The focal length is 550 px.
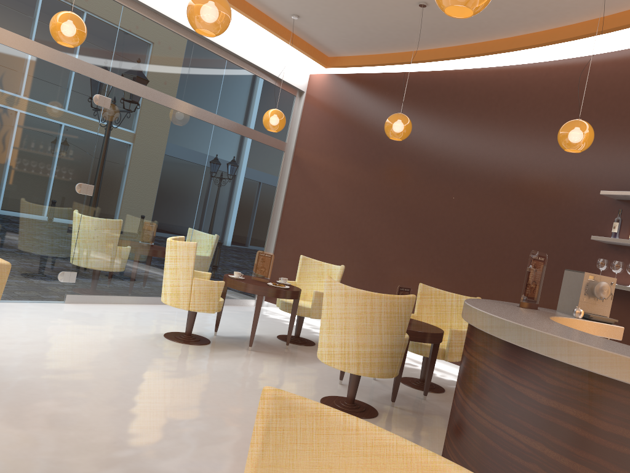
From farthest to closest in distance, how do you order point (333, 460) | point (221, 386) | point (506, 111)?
point (506, 111) > point (221, 386) > point (333, 460)

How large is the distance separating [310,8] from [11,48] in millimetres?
3337

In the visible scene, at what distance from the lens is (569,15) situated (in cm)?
553

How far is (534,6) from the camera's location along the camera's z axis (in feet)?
18.0

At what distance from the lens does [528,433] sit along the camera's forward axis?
2.45 m

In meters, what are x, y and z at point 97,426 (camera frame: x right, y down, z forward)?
(-1.24, 1.08, 3.12)

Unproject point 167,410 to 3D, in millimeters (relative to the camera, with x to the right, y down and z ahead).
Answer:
(-965, 1138, 3572)

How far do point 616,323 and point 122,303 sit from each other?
17.9 feet

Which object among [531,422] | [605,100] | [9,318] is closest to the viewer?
[531,422]

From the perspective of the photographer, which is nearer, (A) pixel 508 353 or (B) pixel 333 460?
(B) pixel 333 460

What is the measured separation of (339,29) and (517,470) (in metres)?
6.02

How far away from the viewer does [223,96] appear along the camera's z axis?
748 centimetres

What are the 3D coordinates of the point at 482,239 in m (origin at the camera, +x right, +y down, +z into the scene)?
(2.02, 0.03, 6.60)

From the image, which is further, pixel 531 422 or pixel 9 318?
pixel 9 318

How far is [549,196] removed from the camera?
6.03 metres

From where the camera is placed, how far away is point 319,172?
8.40 m

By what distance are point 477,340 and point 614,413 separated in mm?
913

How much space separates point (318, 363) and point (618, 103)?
4063 millimetres

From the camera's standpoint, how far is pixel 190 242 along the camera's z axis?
5.22 metres

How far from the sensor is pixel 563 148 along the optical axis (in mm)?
4890

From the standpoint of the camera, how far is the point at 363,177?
7911mm

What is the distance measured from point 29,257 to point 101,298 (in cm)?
102

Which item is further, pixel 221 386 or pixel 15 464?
pixel 221 386
